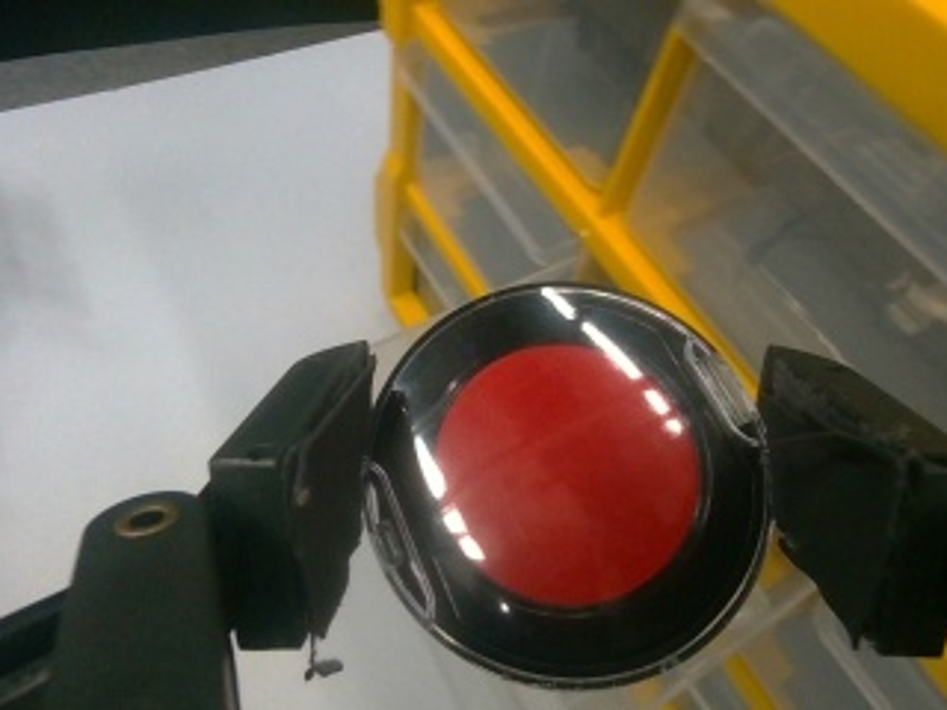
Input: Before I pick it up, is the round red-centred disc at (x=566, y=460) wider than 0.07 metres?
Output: No.
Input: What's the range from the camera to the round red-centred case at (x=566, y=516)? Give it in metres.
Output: 0.083 metres.
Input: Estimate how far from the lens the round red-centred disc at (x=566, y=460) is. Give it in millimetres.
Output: 84 millimetres.
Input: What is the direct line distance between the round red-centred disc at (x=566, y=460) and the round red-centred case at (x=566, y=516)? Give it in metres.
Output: 0.007 metres.
